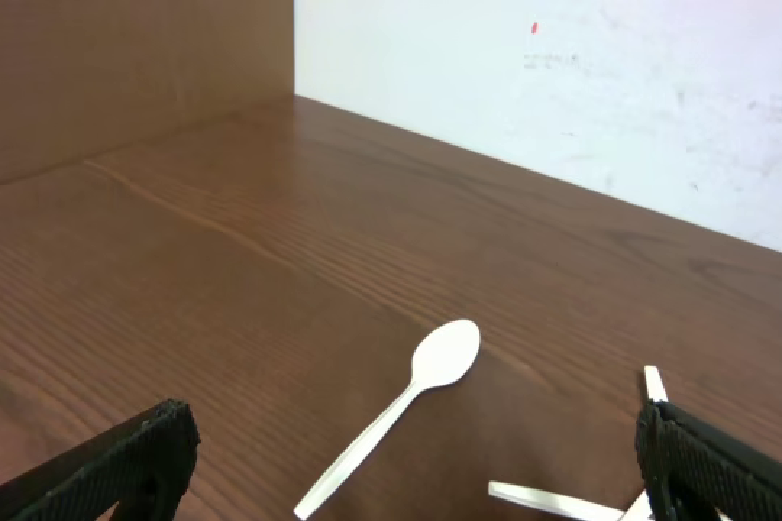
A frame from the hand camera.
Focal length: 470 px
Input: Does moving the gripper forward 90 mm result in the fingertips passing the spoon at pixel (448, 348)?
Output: no
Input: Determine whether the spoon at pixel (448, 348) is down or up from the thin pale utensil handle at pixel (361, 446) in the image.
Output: up
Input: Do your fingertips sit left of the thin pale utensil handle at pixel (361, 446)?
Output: no
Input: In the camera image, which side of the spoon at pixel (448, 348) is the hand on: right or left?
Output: left
